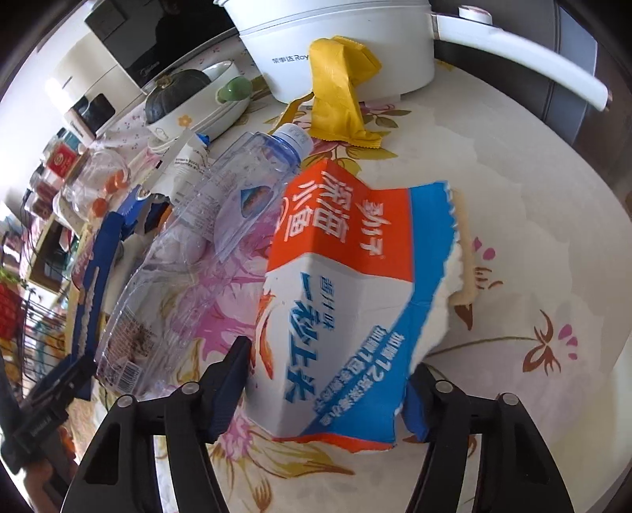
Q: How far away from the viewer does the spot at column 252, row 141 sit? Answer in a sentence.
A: That's 137 millimeters.
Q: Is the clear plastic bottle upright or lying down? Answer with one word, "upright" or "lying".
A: lying
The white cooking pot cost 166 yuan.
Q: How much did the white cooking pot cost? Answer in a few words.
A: 166 yuan
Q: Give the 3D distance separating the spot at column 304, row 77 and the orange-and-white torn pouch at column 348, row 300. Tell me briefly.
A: Somewhere around 217 millimeters.
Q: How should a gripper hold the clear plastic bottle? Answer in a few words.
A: Gently, so it isn't crushed
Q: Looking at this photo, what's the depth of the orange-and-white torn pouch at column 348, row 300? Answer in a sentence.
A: That's 93 millimeters.
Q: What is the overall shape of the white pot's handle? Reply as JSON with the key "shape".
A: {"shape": "long and straight"}
